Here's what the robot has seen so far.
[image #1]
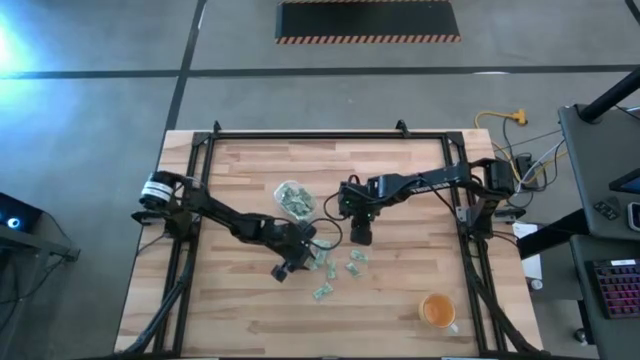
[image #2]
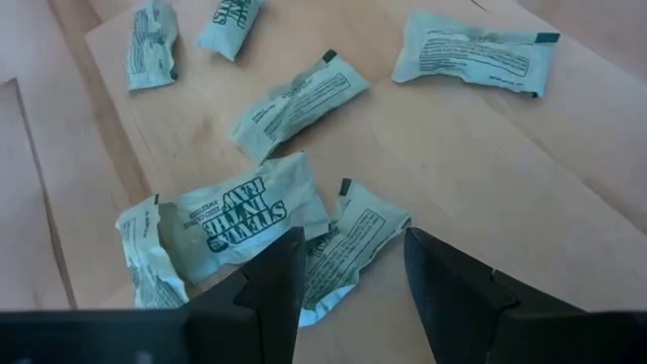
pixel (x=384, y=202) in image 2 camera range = 11.2 centimeters
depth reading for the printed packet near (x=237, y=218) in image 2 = 11.3 centimeters
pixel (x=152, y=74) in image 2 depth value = 15.9 centimeters
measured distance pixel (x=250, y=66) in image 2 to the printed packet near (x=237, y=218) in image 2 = 8.0 centimeters
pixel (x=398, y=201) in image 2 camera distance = 11.7 centimeters
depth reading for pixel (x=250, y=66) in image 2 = 15.5 centimeters
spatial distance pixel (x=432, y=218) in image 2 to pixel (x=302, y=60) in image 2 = 9.2 centimeters
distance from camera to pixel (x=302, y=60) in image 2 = 15.1 centimeters
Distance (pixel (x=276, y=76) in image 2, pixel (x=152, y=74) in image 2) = 6.3 centimeters
